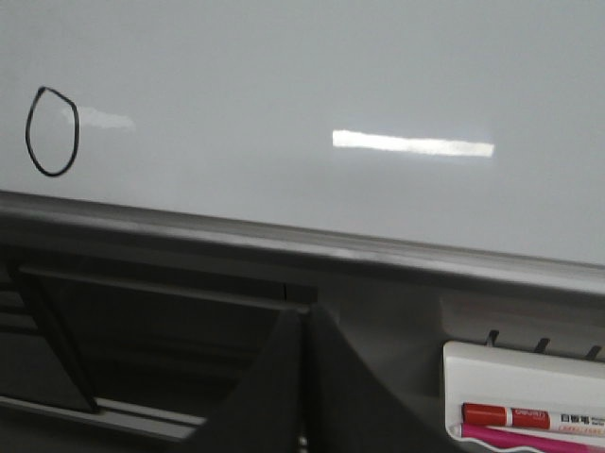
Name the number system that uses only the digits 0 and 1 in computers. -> Binary
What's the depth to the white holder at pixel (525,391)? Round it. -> 38 cm
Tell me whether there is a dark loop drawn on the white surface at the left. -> Yes, there is a dark loop on the left side of the white surface.
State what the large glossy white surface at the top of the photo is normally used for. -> It is normally used for writing and drawing with erasable markers.
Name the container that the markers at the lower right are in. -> A white holder
